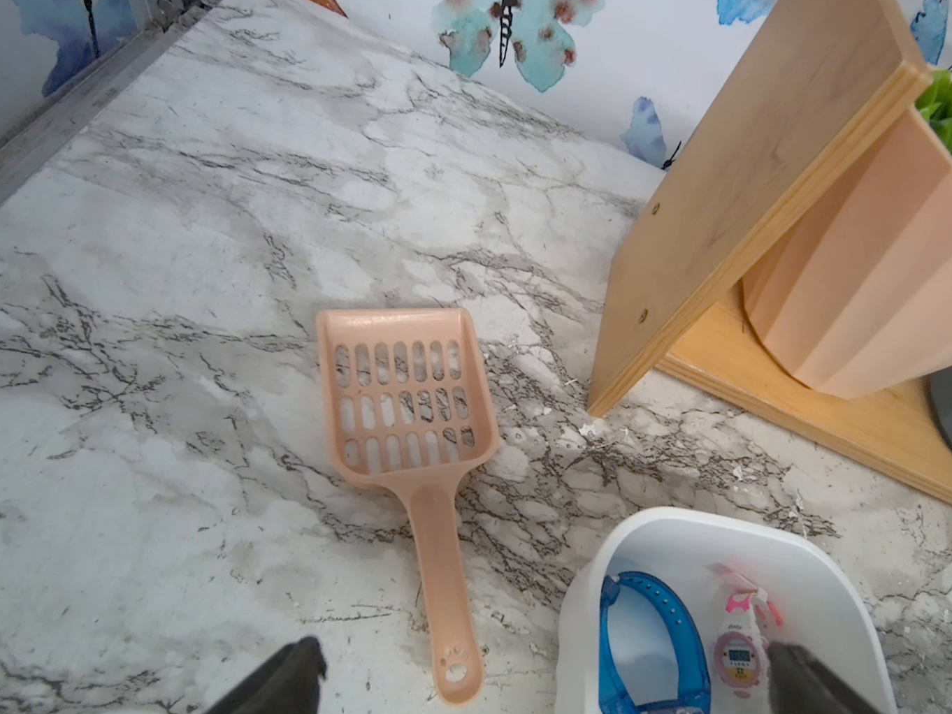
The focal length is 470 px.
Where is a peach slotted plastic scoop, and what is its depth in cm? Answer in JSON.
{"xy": [410, 419], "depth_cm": 27.3}
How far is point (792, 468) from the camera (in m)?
0.37
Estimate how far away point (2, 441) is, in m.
0.20
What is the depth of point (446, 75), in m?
0.43
